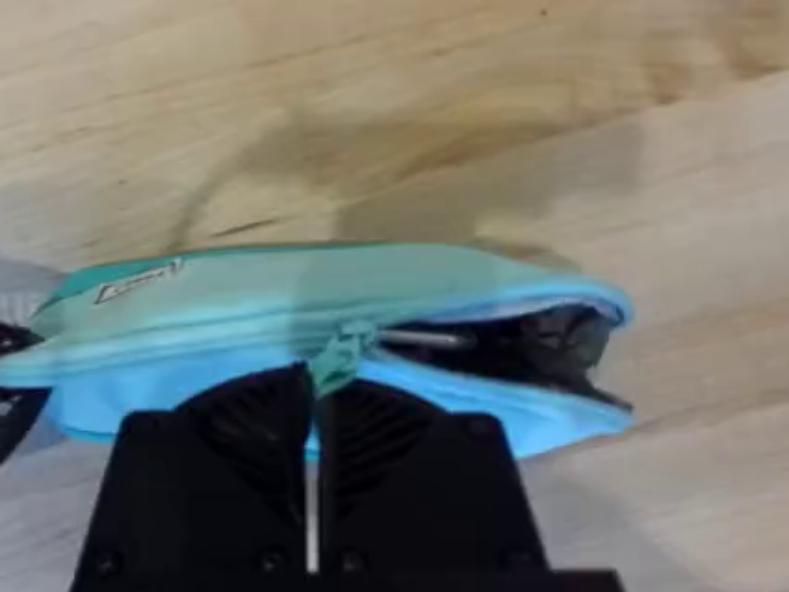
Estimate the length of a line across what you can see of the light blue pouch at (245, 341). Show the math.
Actual size ≈ 20.4 cm
Edge pixels: (37, 333), (599, 355)
Size in pixels = √((599 - 37)² + (355 - 333)²) = 562 px
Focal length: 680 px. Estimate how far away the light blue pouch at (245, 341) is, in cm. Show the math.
Distance from the camera = focal length · actual size / size in pixels = 680 · 20.4 / 562 = 24.7 cm
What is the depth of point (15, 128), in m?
0.304
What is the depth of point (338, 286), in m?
0.223
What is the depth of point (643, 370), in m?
0.303
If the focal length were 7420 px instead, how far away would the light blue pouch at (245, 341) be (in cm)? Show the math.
Distance from the camera = focal length · actual size / size in pixels = 7420 · 20.4 / 562 = 269.3 cm
